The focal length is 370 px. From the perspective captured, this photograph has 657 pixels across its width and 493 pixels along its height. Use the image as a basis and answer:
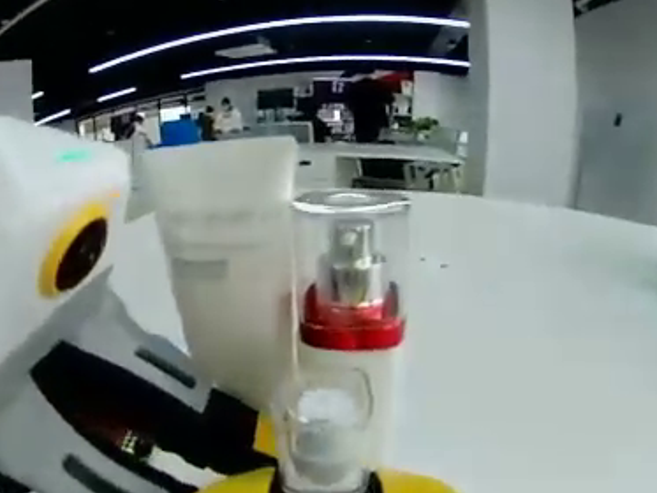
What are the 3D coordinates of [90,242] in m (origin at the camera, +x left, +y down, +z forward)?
(0.060, -0.003, 0.080)

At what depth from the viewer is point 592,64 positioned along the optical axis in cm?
233.3

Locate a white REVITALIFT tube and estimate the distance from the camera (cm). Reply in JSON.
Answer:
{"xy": [224, 249], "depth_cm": 12.8}

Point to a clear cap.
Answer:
(326, 434)

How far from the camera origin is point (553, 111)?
2185 mm

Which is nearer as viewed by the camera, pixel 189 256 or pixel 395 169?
pixel 189 256

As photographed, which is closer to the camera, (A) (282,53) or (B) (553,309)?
(B) (553,309)

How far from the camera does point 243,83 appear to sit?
5.070 m

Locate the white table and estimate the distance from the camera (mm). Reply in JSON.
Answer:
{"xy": [613, 400], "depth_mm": 223}

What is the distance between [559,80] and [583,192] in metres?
1.145

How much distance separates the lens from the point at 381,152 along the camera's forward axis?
8.791 ft

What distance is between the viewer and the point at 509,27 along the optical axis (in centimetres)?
201.1

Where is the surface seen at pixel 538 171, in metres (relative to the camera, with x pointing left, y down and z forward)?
(-1.523, -0.607, 2.378)

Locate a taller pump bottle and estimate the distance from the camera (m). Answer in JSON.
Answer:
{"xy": [351, 289], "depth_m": 0.121}

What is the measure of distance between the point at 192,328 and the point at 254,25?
4837 mm

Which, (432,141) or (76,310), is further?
(432,141)

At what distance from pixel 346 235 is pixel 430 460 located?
0.165m

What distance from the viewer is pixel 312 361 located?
0.405 feet

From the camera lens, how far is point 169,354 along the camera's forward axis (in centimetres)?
13.3

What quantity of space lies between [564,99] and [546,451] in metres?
2.774

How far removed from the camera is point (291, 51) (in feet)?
16.430
